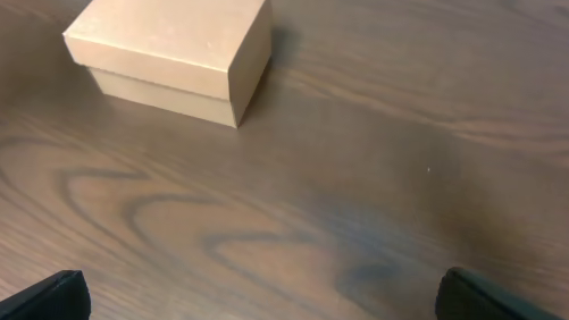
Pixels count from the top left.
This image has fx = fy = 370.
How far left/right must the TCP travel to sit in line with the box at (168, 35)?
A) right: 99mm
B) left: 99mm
B) left: 99mm
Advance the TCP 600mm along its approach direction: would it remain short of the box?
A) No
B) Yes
A) No
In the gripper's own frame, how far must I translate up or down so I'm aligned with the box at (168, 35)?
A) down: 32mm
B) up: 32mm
B) up: 32mm
